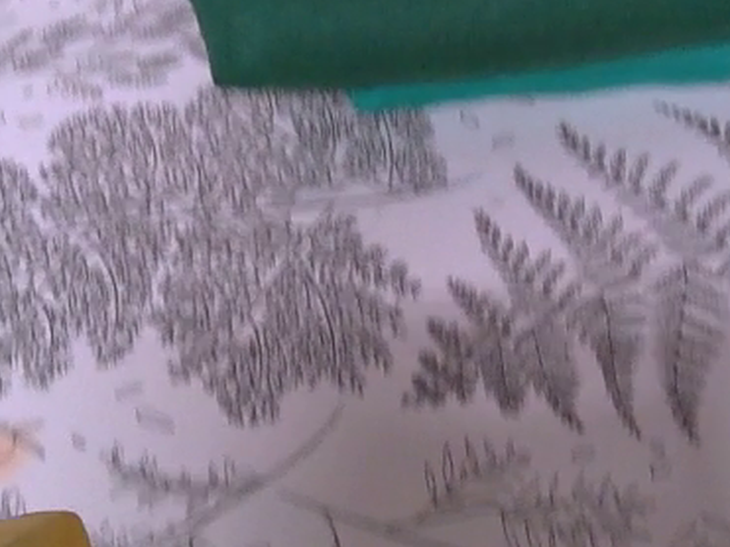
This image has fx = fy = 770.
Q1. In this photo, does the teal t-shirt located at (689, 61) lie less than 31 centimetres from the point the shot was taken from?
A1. Yes

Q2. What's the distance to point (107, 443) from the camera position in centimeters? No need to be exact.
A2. 18 centimetres, roughly.

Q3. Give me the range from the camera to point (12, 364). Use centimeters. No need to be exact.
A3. Around 19 centimetres.

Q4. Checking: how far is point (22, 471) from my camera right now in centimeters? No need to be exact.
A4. Point (22, 471) sits about 18 centimetres away.

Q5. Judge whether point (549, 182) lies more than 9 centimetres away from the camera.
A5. Yes

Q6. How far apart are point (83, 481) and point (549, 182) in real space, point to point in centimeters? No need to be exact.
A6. About 13 centimetres.

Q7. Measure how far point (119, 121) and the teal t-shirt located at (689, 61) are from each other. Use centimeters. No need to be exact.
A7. 16 centimetres or so.

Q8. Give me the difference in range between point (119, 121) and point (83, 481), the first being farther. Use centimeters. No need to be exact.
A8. Point (119, 121) sits 5 centimetres further back.

